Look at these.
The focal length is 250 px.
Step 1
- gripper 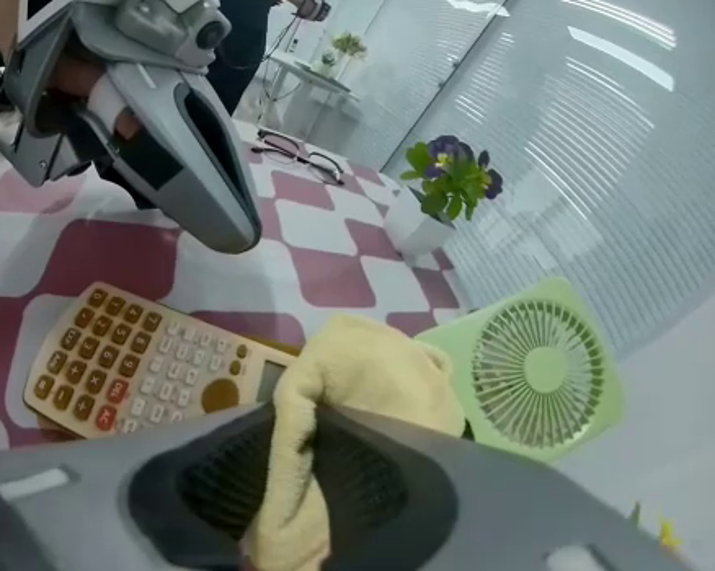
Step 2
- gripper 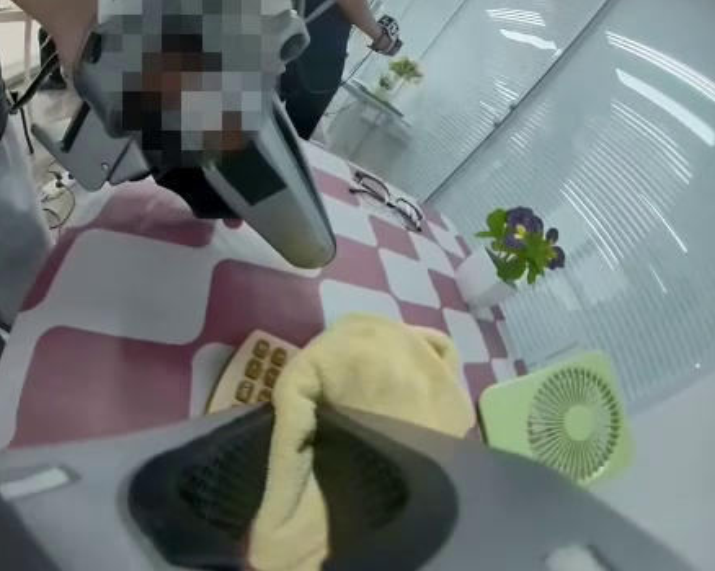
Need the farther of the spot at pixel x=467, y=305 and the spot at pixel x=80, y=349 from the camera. the spot at pixel x=467, y=305
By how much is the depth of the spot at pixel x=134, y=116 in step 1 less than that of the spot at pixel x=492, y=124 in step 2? 90.0 cm
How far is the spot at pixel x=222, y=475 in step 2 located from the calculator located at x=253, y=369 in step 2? about 6.1 cm
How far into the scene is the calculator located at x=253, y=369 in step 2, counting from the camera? about 11.3 cm
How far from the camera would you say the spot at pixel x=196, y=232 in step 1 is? about 9.9 cm
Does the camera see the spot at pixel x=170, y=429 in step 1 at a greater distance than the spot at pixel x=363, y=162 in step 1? no
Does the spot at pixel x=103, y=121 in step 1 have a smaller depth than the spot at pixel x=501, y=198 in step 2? yes
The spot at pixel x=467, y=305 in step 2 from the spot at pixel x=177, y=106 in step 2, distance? about 39.1 cm
